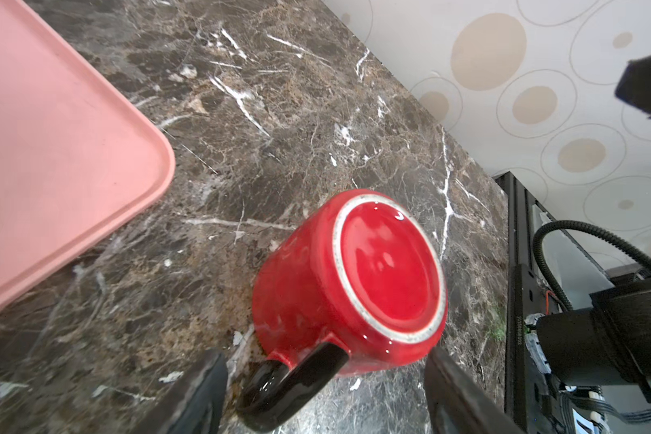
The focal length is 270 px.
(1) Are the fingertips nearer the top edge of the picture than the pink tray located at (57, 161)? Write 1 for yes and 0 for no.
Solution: 0
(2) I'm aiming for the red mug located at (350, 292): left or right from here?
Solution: right
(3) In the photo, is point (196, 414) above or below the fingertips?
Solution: below
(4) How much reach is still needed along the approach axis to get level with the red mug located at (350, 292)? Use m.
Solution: 0.021
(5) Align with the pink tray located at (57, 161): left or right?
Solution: left
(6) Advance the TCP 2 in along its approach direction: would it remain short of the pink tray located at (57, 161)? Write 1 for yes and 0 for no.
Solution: 1
